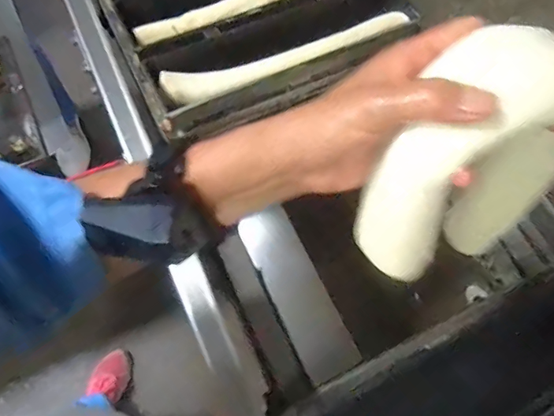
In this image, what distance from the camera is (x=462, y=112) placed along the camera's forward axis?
0.204 meters

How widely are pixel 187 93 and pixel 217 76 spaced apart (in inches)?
1.75

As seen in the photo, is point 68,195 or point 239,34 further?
point 239,34

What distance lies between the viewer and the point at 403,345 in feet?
1.742

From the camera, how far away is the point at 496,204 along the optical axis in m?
0.404

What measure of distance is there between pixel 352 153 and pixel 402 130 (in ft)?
0.096

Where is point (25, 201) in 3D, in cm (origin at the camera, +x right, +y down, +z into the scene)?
(-14.1, -0.4, 25.1)

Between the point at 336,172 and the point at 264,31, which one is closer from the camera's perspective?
the point at 336,172

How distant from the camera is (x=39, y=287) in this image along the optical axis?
0.844 ft

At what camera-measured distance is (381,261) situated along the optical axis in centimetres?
29.4

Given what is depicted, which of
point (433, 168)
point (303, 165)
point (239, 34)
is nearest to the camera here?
point (433, 168)

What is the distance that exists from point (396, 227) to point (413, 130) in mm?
73

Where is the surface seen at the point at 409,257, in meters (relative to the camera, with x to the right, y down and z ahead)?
(0.082, 0.030, 0.286)

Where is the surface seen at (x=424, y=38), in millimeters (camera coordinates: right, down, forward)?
(75, -87, 232)

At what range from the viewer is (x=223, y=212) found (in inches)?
11.02

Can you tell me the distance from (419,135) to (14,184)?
0.218m

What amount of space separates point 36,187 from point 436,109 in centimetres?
21.6

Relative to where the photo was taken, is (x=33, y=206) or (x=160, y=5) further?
(x=160, y=5)

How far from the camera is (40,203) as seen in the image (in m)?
0.254

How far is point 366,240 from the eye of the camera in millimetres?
293

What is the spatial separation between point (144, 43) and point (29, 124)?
1.085 feet

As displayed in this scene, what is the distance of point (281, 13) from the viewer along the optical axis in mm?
626

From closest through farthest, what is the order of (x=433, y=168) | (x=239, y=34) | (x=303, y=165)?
(x=433, y=168) → (x=303, y=165) → (x=239, y=34)
